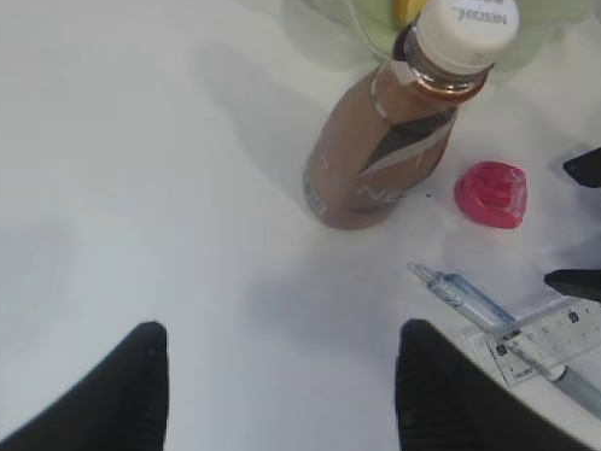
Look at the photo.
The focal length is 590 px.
(1) Suppose the lens faces north horizontally: is the white cap at pixel (468, 21) more to the west or east of the image centre?
A) west
B) east
Solution: B
(2) To look directly at the white cap at pixel (468, 21), should a person facing the camera head-on turn left or right?
A) left
B) right
Solution: A
